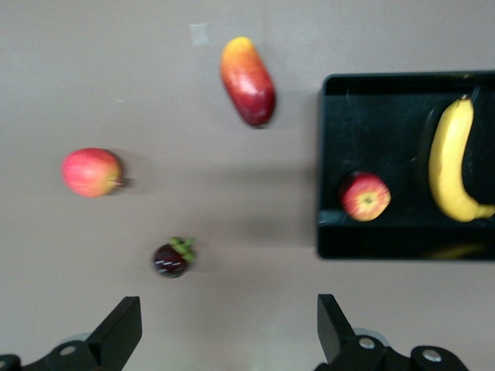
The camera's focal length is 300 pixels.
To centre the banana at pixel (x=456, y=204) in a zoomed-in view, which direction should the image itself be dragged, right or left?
left
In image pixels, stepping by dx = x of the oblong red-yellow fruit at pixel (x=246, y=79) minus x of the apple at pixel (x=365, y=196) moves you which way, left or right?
left
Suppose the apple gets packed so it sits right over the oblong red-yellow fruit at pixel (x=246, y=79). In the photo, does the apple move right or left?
left
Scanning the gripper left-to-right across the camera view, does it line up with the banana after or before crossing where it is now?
after
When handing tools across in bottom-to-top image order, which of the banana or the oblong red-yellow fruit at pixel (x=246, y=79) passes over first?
the banana
